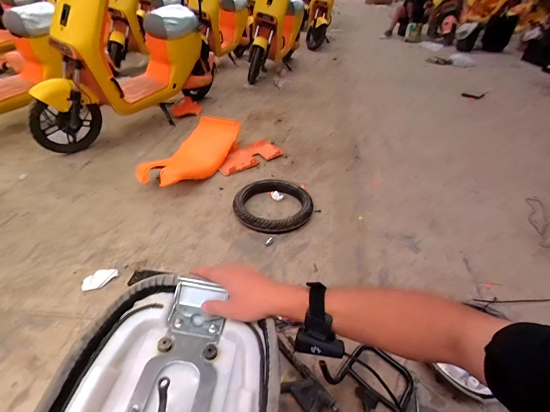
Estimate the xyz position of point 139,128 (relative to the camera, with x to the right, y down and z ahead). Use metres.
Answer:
(-1.001, -0.578, 2.234)

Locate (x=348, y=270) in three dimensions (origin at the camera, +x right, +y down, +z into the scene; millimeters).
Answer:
(285, 250, 1169)

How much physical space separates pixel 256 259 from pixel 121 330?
0.753 metres

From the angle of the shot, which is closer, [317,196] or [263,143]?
[317,196]

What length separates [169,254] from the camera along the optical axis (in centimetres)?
120.4

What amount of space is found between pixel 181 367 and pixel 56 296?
86.2 cm

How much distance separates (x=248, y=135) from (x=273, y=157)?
0.422m

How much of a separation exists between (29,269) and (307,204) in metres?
1.125

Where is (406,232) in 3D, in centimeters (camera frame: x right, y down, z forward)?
(58.5, 11.6, 133.9)

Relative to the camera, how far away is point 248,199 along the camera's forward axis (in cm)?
147.5

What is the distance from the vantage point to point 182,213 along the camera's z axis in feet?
4.572

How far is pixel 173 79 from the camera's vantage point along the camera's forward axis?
221.2 centimetres

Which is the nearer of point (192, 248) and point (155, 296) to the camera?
point (155, 296)

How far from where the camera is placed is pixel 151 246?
1.229 meters

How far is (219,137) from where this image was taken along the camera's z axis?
1702mm

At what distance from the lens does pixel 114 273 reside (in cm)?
110.2

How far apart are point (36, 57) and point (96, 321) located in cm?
231.7

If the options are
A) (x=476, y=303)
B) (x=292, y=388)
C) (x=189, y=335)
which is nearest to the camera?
(x=189, y=335)

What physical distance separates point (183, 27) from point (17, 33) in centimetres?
101.4

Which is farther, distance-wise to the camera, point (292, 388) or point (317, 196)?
point (317, 196)

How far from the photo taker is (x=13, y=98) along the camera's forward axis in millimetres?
1890

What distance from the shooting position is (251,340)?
1.447ft

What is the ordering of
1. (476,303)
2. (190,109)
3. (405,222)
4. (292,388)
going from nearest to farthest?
(292,388)
(476,303)
(405,222)
(190,109)
